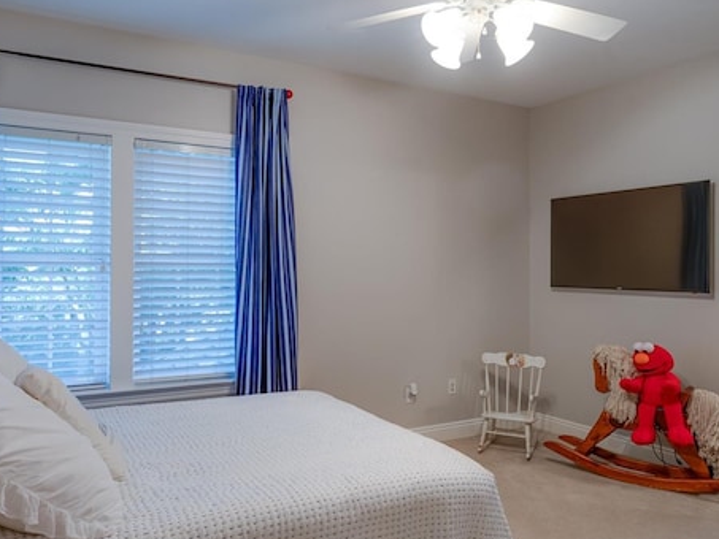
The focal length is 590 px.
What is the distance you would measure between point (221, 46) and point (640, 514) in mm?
3493

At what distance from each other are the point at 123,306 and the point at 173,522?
200cm

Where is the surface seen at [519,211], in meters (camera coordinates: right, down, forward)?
(1.30, -0.47, 4.84)

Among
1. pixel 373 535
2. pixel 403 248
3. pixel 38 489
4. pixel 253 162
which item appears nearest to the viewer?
pixel 38 489

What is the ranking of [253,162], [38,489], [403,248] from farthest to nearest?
[403,248], [253,162], [38,489]

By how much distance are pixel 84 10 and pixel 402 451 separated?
2681mm

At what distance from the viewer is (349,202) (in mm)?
3995

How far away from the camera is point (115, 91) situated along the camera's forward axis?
3198 millimetres

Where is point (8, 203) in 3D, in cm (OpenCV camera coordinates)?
(-180, -34, 292)

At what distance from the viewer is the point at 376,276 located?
411 cm

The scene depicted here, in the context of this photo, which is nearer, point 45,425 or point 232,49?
point 45,425

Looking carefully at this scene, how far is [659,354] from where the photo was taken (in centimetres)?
357

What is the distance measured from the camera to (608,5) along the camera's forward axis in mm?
2934

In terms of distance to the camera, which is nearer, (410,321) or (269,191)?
(269,191)

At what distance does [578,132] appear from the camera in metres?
4.49

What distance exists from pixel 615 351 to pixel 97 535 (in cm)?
334

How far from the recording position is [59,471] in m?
1.36

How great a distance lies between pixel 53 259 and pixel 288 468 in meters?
1.95

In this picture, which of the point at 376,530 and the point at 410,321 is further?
the point at 410,321

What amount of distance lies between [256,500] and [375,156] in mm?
2912

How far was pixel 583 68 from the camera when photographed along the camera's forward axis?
154 inches

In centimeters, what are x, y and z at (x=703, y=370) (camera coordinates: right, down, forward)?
(213, 63, 375)

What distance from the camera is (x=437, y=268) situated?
4.40 m
